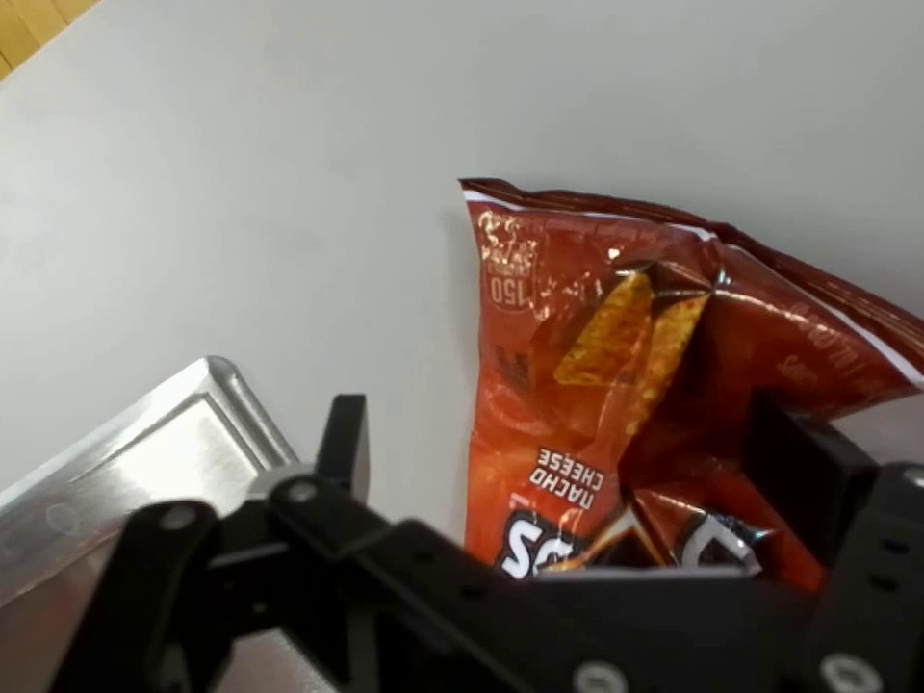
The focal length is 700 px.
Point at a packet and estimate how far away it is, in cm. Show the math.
Position in the image: (654, 319)
Edges: (479, 377), (914, 393)
Apparent size = √((914 - 479)² + (393 - 377)²) = 435 px
True size ≈ 11.6 cm
Distance from the camera = focal length × true size / apparent size = 700 × 11.6 / 435 = 18.7 cm
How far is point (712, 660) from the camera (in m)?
0.08
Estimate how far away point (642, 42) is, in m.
0.21
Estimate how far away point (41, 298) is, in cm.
24.5
